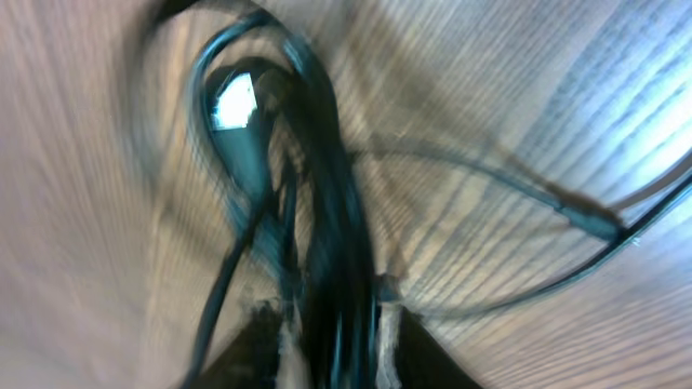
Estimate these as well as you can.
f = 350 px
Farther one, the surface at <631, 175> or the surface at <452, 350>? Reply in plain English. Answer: My answer is the surface at <452, 350>.
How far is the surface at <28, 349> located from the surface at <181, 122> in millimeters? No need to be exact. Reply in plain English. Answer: About 893 mm, straight-line.
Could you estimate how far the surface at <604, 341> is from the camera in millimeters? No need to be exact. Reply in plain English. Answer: The camera is 203 mm from the surface at <604, 341>.
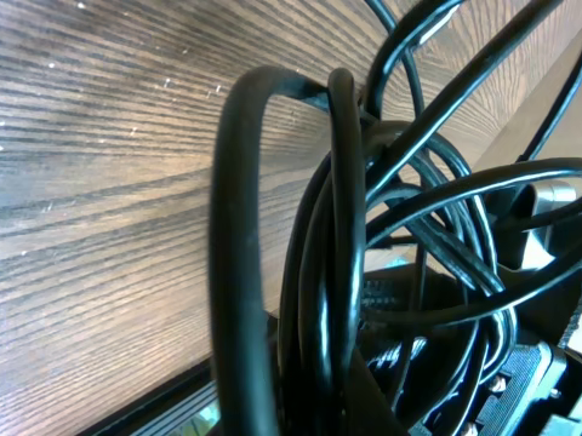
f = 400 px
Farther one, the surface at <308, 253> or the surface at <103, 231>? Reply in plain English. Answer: My answer is the surface at <103, 231>.
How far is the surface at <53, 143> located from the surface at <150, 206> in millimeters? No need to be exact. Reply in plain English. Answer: About 51 mm, straight-line.
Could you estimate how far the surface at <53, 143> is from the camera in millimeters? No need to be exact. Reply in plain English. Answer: The camera is 114 mm from the surface at <53, 143>.
